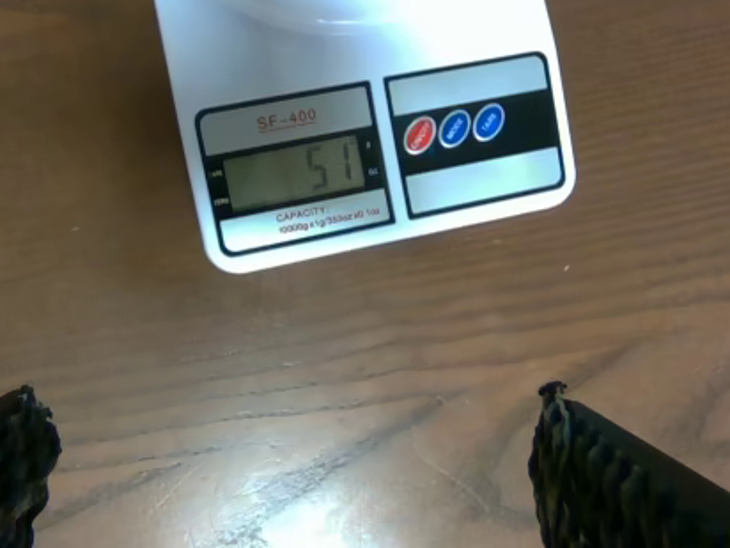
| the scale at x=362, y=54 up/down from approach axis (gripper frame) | up 0.036 metres |
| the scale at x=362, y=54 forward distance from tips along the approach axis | 0.155 metres |
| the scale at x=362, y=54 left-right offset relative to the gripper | right 0.025 metres |
